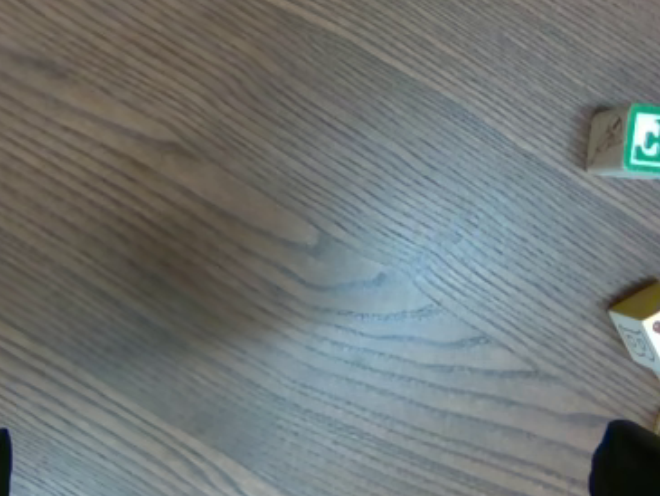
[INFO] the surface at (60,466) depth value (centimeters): 28.8
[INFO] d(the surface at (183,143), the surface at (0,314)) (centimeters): 12.5
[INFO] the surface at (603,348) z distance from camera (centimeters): 31.5
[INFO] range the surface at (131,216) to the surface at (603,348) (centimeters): 25.0
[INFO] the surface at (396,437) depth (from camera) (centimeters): 30.6
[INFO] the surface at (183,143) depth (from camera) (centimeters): 28.6
